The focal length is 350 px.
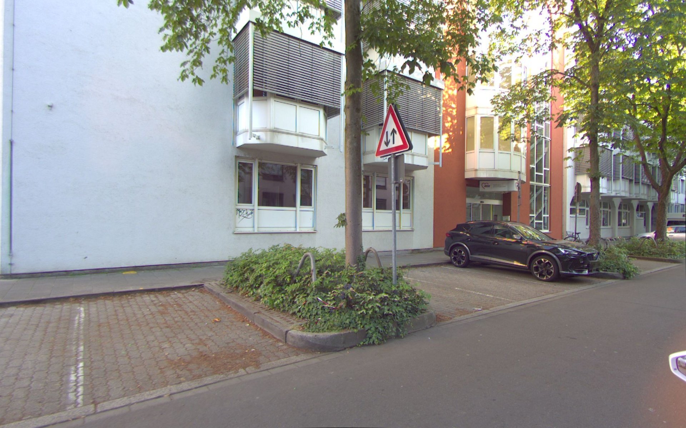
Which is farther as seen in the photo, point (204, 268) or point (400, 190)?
point (400, 190)

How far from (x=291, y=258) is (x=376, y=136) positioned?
2.45 metres

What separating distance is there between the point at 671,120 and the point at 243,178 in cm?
1743

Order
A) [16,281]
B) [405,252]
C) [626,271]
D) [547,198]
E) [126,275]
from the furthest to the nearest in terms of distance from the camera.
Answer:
[547,198] → [405,252] → [626,271] → [126,275] → [16,281]

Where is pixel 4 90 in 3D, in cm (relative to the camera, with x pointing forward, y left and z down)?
(721, 700, -248)

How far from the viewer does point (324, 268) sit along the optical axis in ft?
18.4

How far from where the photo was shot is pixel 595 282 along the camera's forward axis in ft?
29.4

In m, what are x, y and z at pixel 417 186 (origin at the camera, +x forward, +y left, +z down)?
(14.69, -3.01, -1.22)

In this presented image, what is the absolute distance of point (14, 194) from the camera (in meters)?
7.31

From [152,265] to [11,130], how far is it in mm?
3897

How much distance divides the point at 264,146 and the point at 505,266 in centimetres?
844

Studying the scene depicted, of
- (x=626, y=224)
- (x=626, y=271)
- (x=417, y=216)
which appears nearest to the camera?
(x=626, y=271)

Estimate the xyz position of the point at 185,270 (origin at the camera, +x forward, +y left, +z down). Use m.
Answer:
(8.72, 3.97, 1.28)

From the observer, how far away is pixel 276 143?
976cm

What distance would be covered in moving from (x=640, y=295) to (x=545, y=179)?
1717 cm

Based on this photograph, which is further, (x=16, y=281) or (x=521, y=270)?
(x=521, y=270)

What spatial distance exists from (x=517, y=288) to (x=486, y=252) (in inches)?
113

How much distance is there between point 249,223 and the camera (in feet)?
34.3

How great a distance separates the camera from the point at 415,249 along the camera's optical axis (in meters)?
14.6

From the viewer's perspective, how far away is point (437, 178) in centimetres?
1596

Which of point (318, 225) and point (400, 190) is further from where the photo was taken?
point (400, 190)

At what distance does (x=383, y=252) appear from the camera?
13.4 meters

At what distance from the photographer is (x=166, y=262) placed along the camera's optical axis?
9.01 m
